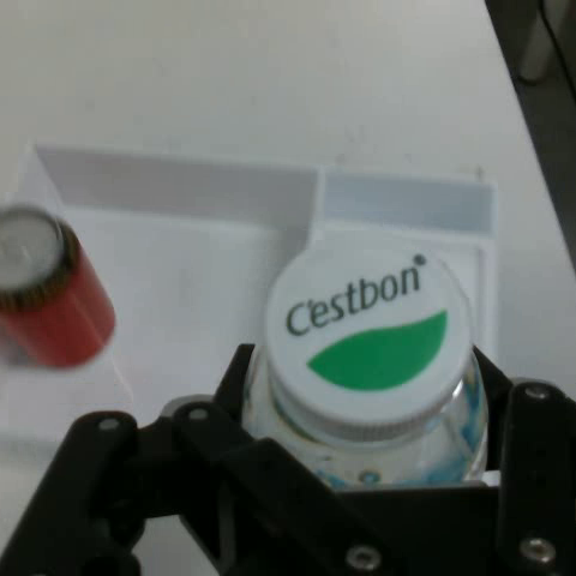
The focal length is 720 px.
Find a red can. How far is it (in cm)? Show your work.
Pixel: (30, 275)
Edge pixels: (2, 325), (81, 246)
Span in pixels = √((81 - 2)² + (325 - 246)²) = 112 px
Actual span ≈ 6.0 cm
Distance from the camera = focal length × actual span / span in pixels = 720 × 6.0 / 112 = 38.6 cm
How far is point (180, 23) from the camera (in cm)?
60.7
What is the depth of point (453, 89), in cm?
55.1
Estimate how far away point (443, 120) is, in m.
0.537
